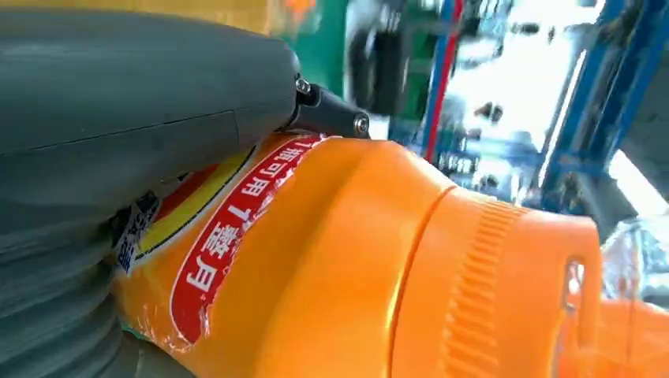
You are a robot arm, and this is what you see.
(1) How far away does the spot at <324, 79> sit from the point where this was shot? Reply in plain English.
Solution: I'd estimate 706 mm.
